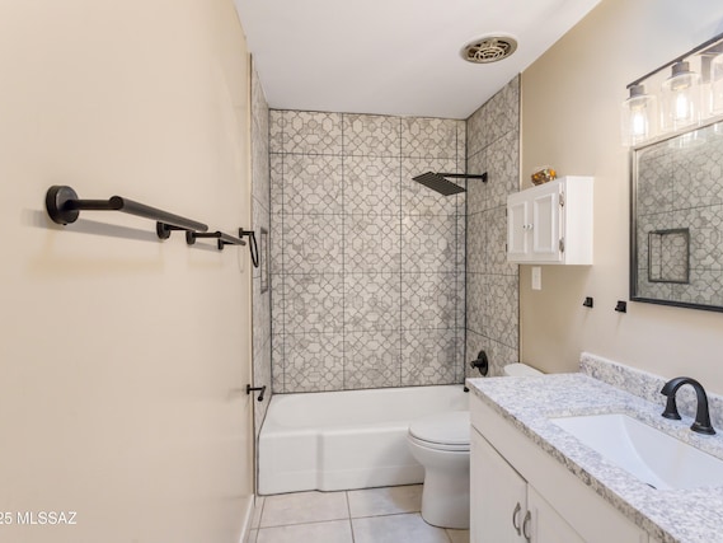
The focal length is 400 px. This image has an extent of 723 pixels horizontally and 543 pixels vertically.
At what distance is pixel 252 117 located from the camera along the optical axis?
2.17 m

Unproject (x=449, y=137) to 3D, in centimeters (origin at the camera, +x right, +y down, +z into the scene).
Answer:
(68, -103, 308)

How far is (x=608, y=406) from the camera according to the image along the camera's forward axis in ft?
4.42

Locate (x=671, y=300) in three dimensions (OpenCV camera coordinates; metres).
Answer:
(1.05, 0.10, 1.33)

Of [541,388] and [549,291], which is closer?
[541,388]

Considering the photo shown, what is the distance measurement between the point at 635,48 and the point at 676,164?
0.51m

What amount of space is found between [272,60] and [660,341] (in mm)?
2243

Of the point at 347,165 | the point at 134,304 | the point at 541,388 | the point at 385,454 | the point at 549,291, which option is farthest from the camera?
the point at 347,165

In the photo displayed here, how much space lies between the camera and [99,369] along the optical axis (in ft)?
2.17

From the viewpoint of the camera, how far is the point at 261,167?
2.50 meters

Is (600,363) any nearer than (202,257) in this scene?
No

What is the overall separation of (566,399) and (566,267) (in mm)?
730

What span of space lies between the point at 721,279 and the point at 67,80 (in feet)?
5.32

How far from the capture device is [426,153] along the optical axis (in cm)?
307

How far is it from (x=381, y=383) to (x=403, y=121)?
6.56 feet

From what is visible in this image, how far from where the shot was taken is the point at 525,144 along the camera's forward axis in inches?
88.4

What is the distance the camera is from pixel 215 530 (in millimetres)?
1402

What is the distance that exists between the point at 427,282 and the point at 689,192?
1930 mm

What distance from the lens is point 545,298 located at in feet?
6.77

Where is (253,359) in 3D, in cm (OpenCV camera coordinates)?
(-58, 47, 216)

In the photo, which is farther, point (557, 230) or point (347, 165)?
point (347, 165)

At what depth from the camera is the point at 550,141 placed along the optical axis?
6.57 ft

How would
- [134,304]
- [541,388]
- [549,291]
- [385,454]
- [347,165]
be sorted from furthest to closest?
1. [347,165]
2. [385,454]
3. [549,291]
4. [541,388]
5. [134,304]
